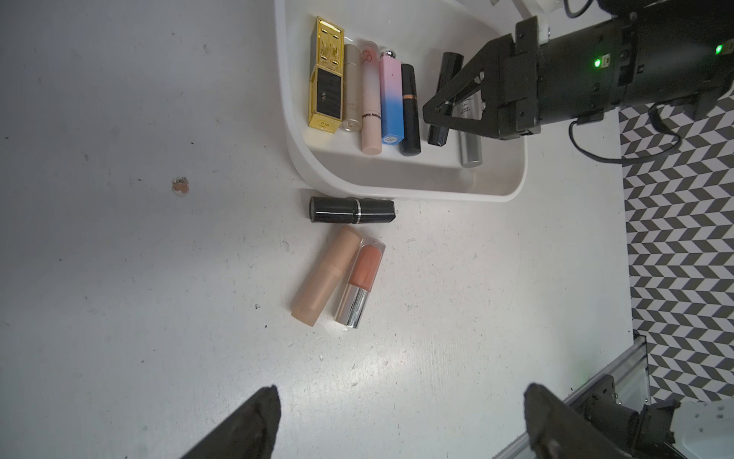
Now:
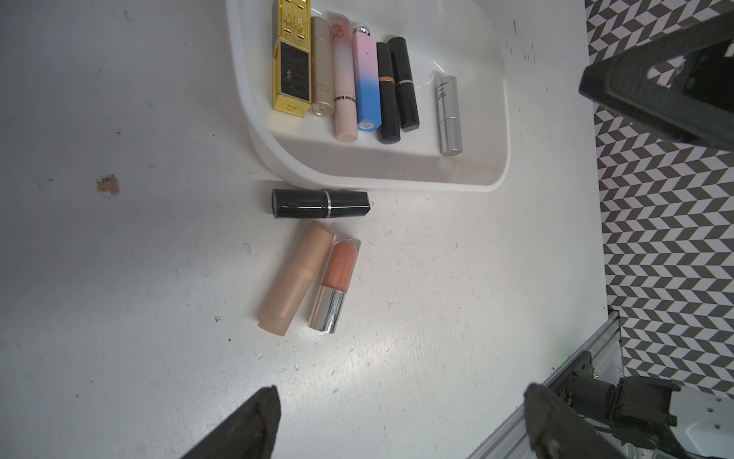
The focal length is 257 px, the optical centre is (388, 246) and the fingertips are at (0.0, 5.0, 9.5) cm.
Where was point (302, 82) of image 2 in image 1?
[335, 101]
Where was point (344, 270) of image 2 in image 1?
[369, 271]
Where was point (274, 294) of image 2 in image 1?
[306, 288]
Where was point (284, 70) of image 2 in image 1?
[320, 92]
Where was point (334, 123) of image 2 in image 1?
[361, 137]
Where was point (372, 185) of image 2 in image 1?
[394, 194]
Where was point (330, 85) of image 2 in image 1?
[359, 104]
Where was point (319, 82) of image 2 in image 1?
[349, 102]
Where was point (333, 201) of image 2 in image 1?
[363, 208]
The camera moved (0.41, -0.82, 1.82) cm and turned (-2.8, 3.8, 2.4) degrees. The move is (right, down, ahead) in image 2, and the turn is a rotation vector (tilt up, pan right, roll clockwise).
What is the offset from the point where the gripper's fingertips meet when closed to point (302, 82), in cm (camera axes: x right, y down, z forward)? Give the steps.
Match in image 1: (335, 101)
Lens distortion: small
Without the rotation = (335, 101) rotated by (2.8, -3.8, -2.4) degrees = (308, 84)
Shift in x = 308 - 302 = 6 px, too small to triangulate
Depth by eye: about 19.7 cm
Right of the camera: about -6.6 cm
Down from the camera: about -11.8 cm
Offset = (right, down, depth) - fingertips = (-6.6, -11.8, 19.7) - (0.0, 5.0, 9.5) = (-6.6, -16.8, 10.2) cm
Is that point where the fingertips would close? no
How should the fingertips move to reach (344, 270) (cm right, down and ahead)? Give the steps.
Match in image 1: (369, 271)
Lens distortion: small, but non-square pixels can throw off triangulation
Depth by eye: about 21.7 cm
Right of the camera = (x - centre x) * depth / focal length = (344 - 388) * 21.7 / 257 = -3.7 cm
Down from the camera = (y - centre y) * depth / focal length = (270 - 246) * 21.7 / 257 = 2.0 cm
Offset = (right, down, depth) - fingertips = (-3.7, 2.0, 21.7) - (0.0, 5.0, 9.5) = (-3.7, -3.0, 12.2) cm
Is that point where the fingertips would close? no
